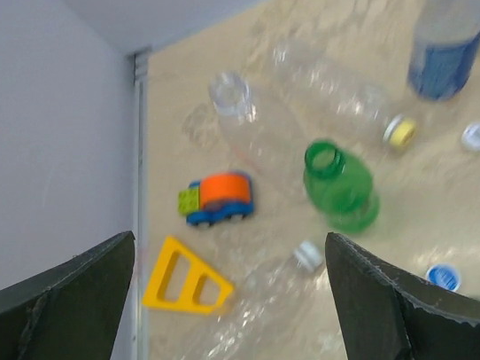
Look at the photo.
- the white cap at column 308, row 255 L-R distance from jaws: 0.07 m right
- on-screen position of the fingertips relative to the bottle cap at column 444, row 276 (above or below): above
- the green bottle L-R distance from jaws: 0.08 m right
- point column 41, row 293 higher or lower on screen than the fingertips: lower
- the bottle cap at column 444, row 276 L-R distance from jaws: 0.19 m right
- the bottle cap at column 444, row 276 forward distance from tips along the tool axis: 0.06 m
